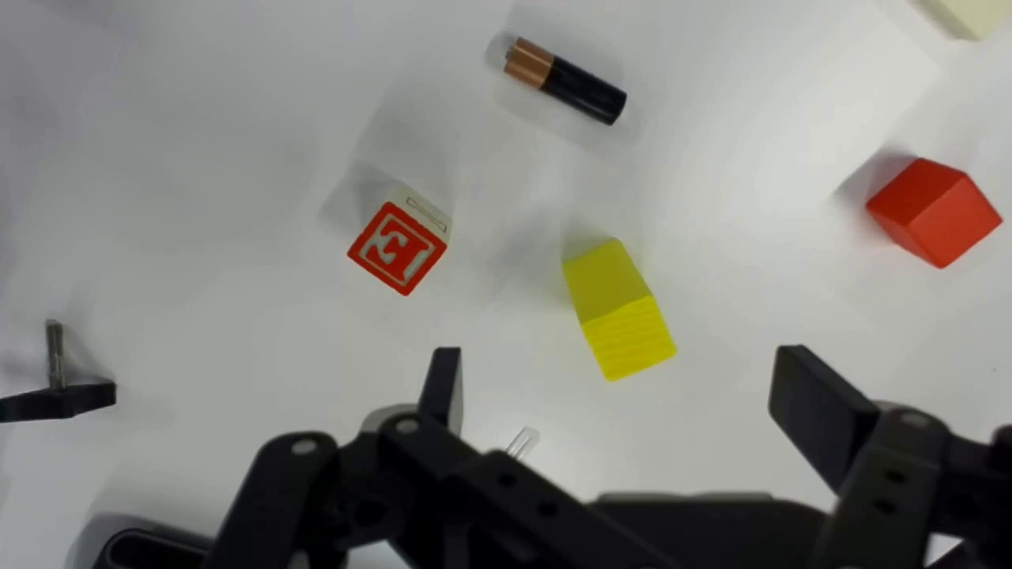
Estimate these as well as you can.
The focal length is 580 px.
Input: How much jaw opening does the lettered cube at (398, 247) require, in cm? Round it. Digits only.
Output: 3
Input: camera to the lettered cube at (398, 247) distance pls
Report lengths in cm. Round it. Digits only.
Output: 22
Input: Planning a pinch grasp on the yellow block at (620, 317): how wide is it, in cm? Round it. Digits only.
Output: 3
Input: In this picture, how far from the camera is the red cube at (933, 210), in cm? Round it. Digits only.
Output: 22
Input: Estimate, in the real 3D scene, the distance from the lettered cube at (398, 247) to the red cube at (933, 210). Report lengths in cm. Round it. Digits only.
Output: 21
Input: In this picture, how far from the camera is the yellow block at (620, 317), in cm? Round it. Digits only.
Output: 20
